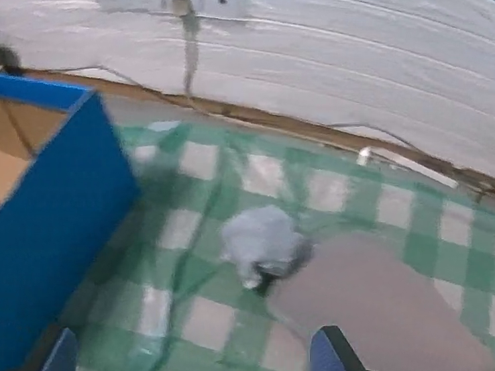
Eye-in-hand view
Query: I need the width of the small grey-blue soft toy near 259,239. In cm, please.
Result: 5.0 centimetres
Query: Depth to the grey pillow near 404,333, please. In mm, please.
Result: The depth is 234 millimetres.
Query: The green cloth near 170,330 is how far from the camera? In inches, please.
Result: 11.2 inches or so.
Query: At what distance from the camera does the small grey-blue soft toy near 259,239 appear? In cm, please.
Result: Roughly 26.9 centimetres.
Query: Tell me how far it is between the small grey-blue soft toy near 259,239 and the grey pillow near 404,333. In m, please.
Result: It's about 0.115 metres.
